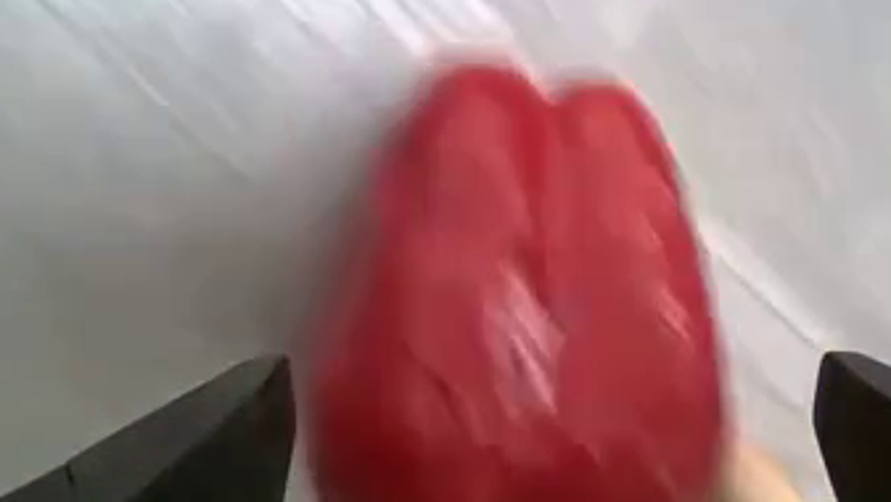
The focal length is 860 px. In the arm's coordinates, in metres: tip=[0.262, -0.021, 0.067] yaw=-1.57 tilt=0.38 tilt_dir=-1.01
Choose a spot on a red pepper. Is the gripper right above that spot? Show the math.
Red pepper: pixel (530, 350)
Spot straight below the gripper: (530, 368)
Gap right in the image ≈ 0.001 m
Gap up in the image ≈ 0.002 m
Image right, in the arm's axes = (cos(yaw), sin(yaw)) = (cos(-1.57), sin(-1.57)) = (0.001, -1.000)
Image up, in the arm's axes = (-sin(yaw), cos(yaw)) = (1.000, 0.001)
Move = gap right × image right + gap up × image up = 0.001 × (0.001, -1.000) + 0.002 × (1.000, 0.001) = (0.002, -0.001) m
Goal = tip + move = (0.262, -0.021) + (0.002, -0.001) = (0.264, -0.022) m
Distance to move = √(0.002² + (-0.001)²) = 0.002 m
Lined up (within 0.02 m)? 0.002 < 0.02, so yes
